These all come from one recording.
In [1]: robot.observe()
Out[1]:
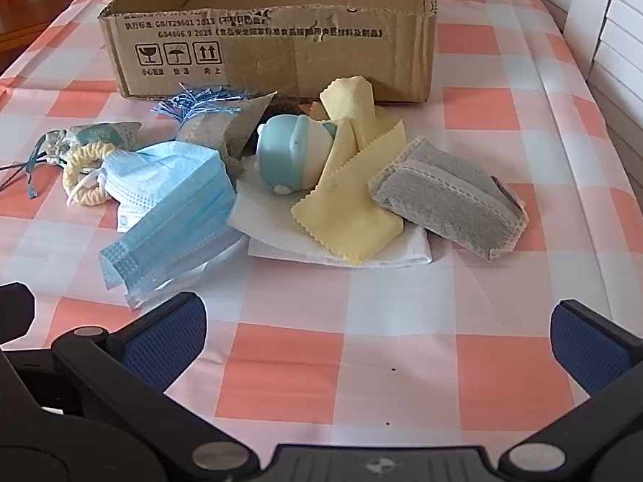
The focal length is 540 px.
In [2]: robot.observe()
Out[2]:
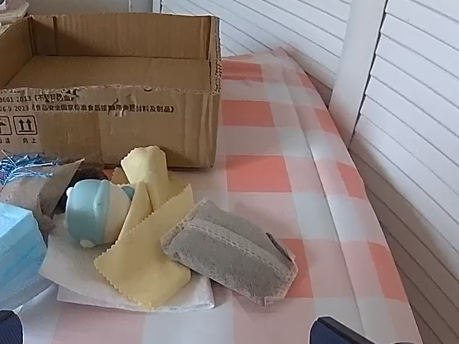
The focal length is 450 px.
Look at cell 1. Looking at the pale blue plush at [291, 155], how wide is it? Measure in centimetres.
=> About 4.2 cm across.
